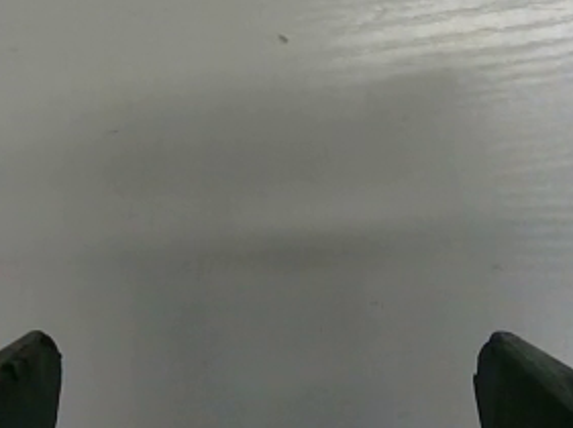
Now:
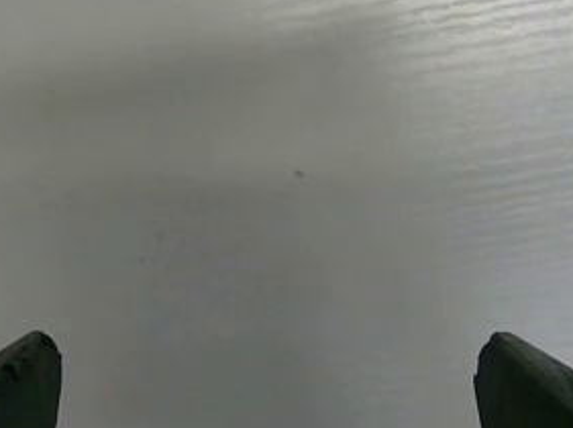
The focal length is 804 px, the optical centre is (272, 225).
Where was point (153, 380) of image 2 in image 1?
[119, 266]
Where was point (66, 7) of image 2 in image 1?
out of view
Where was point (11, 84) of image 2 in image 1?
out of view
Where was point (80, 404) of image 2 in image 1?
[42, 290]
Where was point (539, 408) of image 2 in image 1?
on the gripper
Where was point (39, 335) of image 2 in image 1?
on the gripper
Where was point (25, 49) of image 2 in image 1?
out of view
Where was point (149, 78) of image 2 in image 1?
out of view
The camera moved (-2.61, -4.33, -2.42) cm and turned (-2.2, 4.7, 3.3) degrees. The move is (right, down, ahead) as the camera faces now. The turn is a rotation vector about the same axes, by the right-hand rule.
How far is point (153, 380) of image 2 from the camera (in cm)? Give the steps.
Match in image 1: (119, 266)
Lens distortion: small
Corrected for the turn = (119, 266) rotated by (2.2, -4.7, -3.3) degrees = (52, 246)
Shift in y = 246 − 380 = -134 px
Pixels from centre = 246 − 225 = 21 px
Depth = (focal length × move down − pixels from centre × move ahead) / shift = (804 × (-4.33) − 21 × (-2.42)) / (-134) = (-3481.32 − (-50.82)) / (-134) = -3430.5 / (-134) = 25.6 cm
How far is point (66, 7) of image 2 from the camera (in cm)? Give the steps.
Match in image 1: out of view, so can't triangulate
Depth by eye ≈ 23.5 cm
